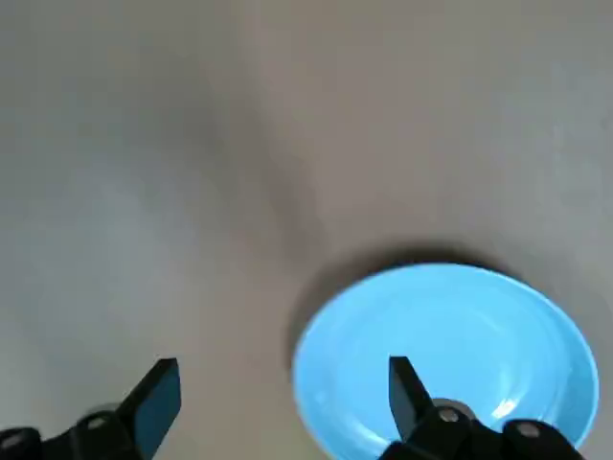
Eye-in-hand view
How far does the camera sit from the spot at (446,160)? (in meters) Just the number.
0.226
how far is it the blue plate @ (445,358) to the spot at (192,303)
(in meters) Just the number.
0.196
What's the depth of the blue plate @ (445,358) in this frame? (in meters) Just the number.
0.268
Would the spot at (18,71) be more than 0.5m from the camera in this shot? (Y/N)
N.
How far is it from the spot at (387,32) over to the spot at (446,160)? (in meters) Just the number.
0.082
